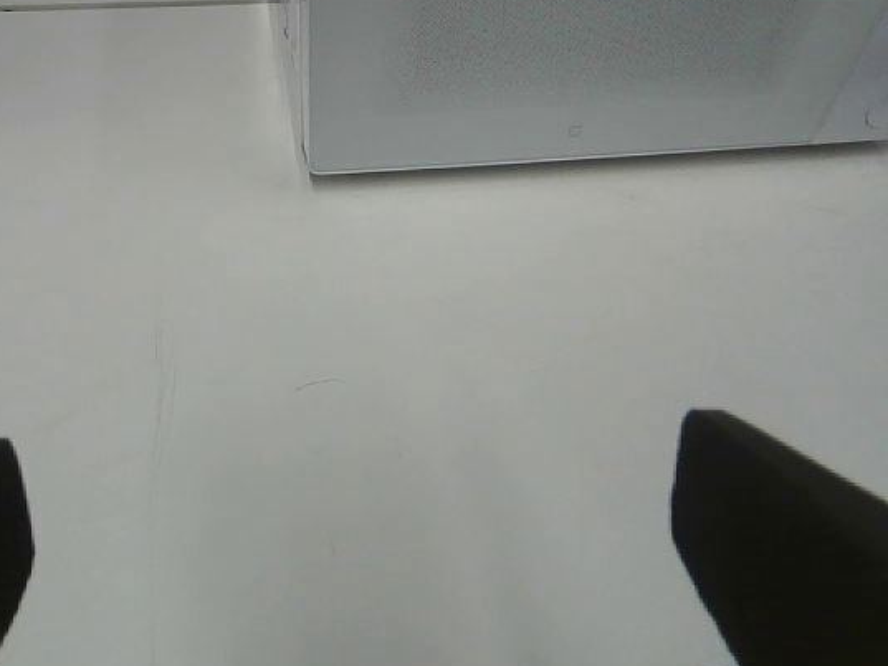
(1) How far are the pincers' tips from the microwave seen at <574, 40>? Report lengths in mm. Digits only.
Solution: 429
